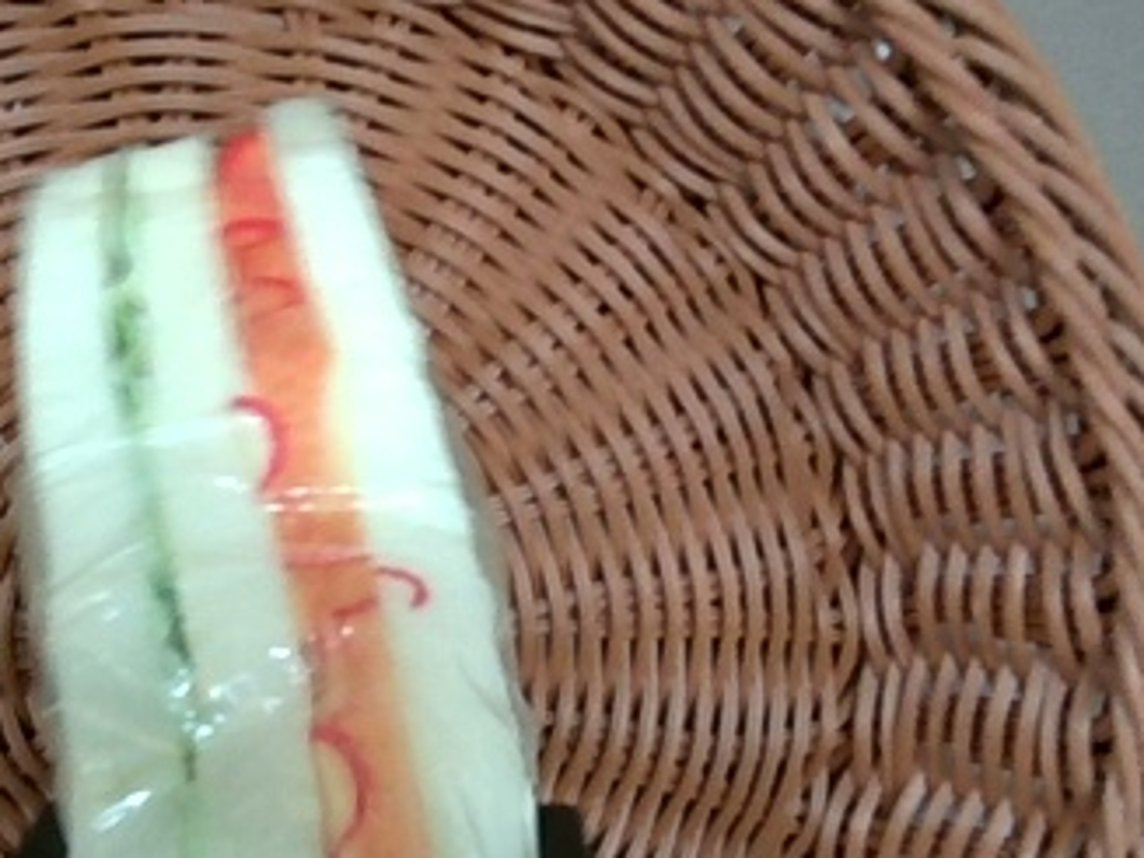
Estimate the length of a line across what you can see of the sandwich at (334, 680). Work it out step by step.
Physical size ≈ 4.9 cm
Opposite edges: (46, 704), (510, 666)
Size in pixels = sqrt((510 - 46)^2 + (704 - 666)^2) = 466 px
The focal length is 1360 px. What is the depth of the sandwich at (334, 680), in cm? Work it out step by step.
Distance = focal length * physical size / size in pixels = 1360 * 4.9 / 466 = 14.3 cm
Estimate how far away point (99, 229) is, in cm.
16.3
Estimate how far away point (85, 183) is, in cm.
17.0
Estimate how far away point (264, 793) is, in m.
0.137
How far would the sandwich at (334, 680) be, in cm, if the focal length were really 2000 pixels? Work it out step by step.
Distance = focal length * physical size / size in pixels = 2000 * 4.9 / 466 = 21.0 cm
